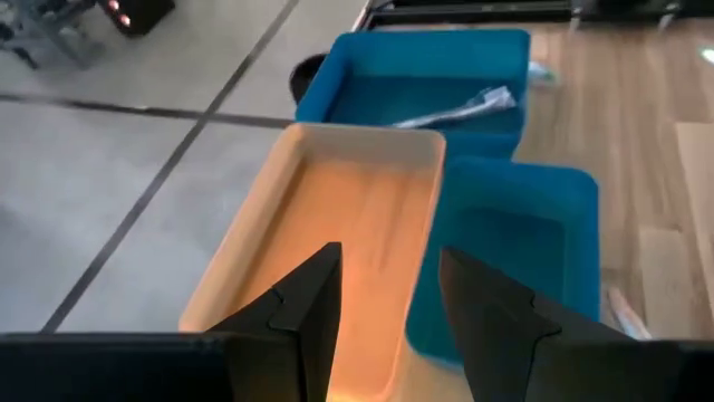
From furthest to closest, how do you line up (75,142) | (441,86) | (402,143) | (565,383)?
(75,142) > (441,86) > (402,143) > (565,383)

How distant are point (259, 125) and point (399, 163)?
5.552 feet

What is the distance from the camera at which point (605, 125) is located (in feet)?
1.347

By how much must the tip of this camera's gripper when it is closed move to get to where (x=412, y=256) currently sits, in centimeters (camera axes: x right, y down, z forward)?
(4.3, 3.4, 25.8)

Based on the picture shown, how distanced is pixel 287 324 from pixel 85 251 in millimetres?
2072

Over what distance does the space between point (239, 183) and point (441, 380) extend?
1.582 metres

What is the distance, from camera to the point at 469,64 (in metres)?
0.492

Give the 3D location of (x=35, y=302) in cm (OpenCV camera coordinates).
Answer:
(-141.4, 42.6, 155.9)

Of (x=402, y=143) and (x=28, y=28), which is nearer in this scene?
(x=402, y=143)

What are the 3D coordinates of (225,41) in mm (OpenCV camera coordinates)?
(-975, -1185, 2621)

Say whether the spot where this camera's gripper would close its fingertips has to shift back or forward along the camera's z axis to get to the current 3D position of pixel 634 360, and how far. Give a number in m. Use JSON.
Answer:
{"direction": "back", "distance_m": 0.069}

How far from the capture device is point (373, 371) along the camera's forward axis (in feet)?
1.023

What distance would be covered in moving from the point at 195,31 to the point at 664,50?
314.1 centimetres

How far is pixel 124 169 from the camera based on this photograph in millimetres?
1995

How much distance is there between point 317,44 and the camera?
2339 millimetres

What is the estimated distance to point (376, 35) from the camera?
1.670 ft

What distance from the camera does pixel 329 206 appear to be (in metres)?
0.425

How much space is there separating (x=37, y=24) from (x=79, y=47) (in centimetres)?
45.0

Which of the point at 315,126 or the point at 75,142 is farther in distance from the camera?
the point at 75,142

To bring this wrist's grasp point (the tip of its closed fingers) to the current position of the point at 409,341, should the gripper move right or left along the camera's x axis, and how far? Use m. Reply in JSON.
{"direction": "right", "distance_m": 0.026}

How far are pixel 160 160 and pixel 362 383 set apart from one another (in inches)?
80.04

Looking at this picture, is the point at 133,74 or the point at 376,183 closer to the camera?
the point at 376,183

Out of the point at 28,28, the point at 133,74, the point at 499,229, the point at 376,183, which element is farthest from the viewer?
the point at 28,28

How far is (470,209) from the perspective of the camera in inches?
15.03

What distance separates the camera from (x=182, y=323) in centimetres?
32.1

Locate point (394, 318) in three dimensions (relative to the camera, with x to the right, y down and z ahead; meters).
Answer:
(0.032, 0.106, 0.334)

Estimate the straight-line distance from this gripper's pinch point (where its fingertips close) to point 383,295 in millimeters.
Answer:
250
